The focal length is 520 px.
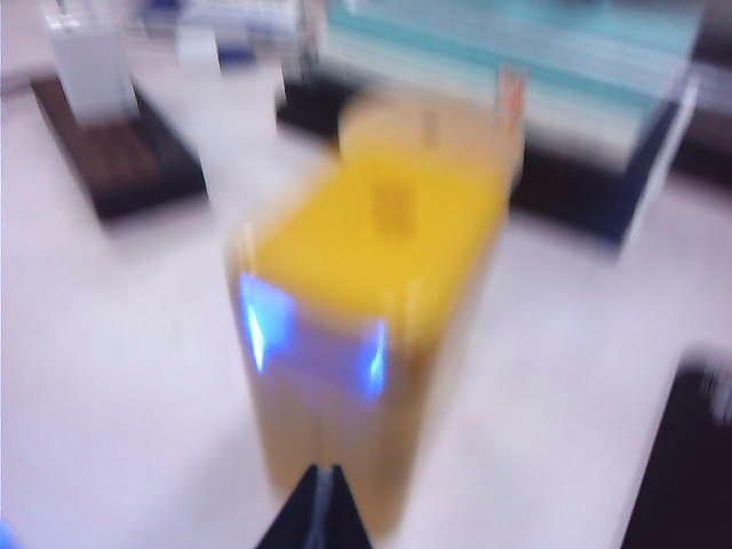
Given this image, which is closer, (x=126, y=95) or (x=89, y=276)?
(x=89, y=276)

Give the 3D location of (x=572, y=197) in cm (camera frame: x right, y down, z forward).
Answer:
(13.0, -4.9, 34.0)

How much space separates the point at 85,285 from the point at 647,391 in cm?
31.1

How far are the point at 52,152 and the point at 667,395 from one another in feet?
1.472

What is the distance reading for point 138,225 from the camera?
345 millimetres

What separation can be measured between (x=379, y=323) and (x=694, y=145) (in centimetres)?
45.6

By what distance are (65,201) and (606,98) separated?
373 millimetres

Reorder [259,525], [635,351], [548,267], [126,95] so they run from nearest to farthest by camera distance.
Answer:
[259,525] < [635,351] < [548,267] < [126,95]

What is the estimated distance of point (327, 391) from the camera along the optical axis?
14.3cm

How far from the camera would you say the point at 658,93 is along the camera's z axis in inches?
12.98

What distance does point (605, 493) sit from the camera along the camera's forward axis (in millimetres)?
222

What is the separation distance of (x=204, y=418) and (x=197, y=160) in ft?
0.600

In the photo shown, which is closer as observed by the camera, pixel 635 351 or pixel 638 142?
pixel 635 351

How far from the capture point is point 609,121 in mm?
349

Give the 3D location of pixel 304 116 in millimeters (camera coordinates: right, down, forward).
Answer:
(-58, -133, 443)

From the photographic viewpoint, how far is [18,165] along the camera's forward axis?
0.389 m

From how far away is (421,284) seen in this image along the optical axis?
0.125 meters

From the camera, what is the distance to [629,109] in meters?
0.343

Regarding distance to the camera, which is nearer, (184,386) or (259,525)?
(259,525)

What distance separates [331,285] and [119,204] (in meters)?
0.262

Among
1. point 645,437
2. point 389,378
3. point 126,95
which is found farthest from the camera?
point 126,95

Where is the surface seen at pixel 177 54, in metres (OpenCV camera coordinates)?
(-0.210, -0.235, 0.563)

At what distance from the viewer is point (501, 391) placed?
25.9 cm
